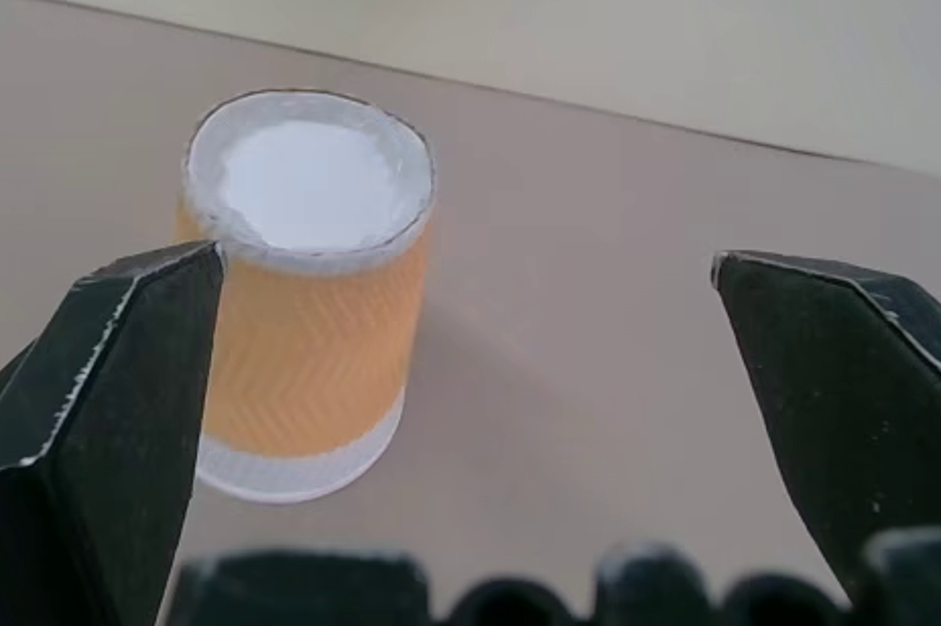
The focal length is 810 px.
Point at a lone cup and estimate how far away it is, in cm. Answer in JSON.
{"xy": [307, 295], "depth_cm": 16.8}
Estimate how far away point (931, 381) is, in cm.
6.5
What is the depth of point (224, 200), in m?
0.171
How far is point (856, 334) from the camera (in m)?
0.074
